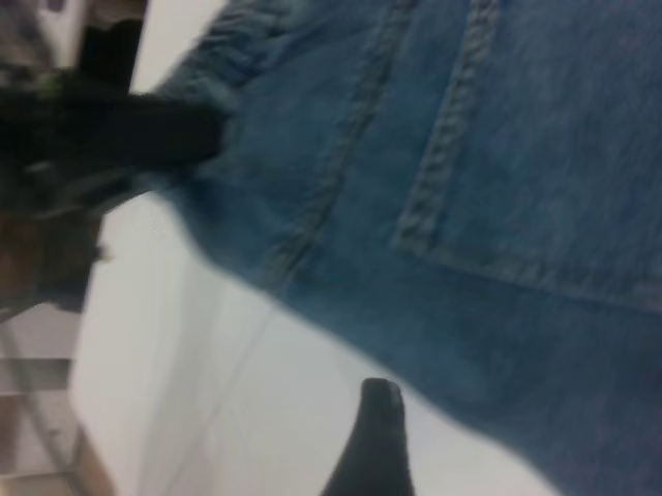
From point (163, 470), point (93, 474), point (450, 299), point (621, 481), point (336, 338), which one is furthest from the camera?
point (93, 474)

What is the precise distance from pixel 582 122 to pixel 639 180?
0.097ft

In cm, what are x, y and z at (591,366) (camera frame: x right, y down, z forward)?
(9.0, 3.8, 21.4)

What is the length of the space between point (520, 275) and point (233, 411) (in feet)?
0.777

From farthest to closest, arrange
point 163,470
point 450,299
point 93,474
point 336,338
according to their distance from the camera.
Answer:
point 93,474 > point 163,470 > point 336,338 > point 450,299

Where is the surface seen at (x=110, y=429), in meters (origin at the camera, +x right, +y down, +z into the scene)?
(-0.196, 0.160, 0.578)

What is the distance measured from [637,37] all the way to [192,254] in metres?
0.345

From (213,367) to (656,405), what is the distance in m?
0.299

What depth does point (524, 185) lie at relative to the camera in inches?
9.44

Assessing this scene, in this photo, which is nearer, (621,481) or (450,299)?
(621,481)

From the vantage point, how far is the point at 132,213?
0.591 metres

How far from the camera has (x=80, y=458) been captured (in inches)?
121.18

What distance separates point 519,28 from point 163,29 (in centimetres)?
41.7

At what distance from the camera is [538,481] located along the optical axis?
22.7 cm

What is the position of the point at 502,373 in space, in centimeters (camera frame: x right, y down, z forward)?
(6.6, 4.5, 23.5)

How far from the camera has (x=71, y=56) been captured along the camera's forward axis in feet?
4.397

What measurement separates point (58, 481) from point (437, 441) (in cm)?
322.2

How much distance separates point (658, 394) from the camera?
0.199 meters

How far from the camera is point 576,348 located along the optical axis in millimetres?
218

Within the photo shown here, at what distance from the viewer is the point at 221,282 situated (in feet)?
1.443

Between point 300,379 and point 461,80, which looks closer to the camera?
point 461,80

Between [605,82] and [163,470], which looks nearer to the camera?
[605,82]

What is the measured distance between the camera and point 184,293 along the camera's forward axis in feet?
1.594
